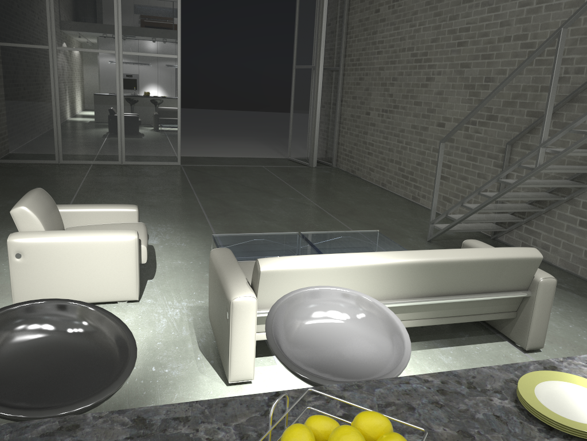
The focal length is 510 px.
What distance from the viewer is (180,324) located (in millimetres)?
3448

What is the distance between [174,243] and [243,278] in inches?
97.0

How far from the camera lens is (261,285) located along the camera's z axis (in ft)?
8.78

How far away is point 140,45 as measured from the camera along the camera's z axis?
9145 millimetres

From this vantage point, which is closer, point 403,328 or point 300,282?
point 403,328

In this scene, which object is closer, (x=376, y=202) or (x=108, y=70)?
(x=376, y=202)

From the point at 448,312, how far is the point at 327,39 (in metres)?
8.70

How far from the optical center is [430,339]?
3.45m

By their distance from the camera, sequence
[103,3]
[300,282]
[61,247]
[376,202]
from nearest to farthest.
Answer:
1. [300,282]
2. [61,247]
3. [376,202]
4. [103,3]

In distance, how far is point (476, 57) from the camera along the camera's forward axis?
6288 mm

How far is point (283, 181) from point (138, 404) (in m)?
6.53

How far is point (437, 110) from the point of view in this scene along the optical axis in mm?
7133

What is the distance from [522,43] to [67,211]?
491cm

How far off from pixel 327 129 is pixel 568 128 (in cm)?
736

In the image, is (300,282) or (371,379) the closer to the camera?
(371,379)

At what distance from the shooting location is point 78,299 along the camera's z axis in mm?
3568

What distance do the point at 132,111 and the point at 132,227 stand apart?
231 inches

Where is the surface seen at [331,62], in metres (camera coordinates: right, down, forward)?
(0.79, -3.29, 10.60)

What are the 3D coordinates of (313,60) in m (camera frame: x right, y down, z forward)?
(0.41, -3.22, 10.23)

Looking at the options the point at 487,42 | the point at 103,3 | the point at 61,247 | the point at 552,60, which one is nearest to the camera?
the point at 61,247

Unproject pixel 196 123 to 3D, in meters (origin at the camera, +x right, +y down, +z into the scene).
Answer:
(-3.77, -3.77, 19.86)

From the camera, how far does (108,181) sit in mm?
7957

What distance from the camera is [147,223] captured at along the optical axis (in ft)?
19.0
